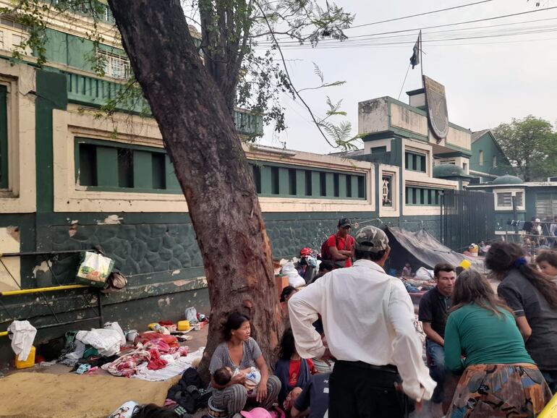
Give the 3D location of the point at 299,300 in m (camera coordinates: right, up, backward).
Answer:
(0.12, -0.53, -2.34)

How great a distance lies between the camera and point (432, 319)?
385 cm

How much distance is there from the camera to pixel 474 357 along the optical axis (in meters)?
2.49

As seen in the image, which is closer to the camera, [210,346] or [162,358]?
[210,346]

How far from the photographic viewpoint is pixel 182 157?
13.0 ft

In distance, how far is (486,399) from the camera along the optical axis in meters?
2.39

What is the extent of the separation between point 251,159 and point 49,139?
3559 mm

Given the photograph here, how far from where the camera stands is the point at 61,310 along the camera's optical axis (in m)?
5.26

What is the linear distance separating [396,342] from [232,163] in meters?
2.57

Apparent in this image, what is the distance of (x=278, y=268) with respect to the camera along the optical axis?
8.06 m

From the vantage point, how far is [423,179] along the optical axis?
1438 centimetres

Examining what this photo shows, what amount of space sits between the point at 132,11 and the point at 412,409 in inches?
157

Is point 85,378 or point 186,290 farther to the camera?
point 186,290

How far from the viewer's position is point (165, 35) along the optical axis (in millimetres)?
3865

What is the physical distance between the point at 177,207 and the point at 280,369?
12.4 ft

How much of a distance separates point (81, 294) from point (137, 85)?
305 cm

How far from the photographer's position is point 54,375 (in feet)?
14.6

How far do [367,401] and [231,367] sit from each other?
66.0 inches

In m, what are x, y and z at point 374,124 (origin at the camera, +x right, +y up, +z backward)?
(3.35, 2.94, -14.12)

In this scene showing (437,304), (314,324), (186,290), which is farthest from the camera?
(186,290)

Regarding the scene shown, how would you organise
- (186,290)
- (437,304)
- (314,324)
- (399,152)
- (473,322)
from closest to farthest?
1. (473,322)
2. (437,304)
3. (314,324)
4. (186,290)
5. (399,152)

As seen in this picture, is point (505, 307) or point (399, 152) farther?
point (399, 152)

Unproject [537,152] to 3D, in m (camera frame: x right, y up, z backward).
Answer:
(21.70, 4.69, -33.84)
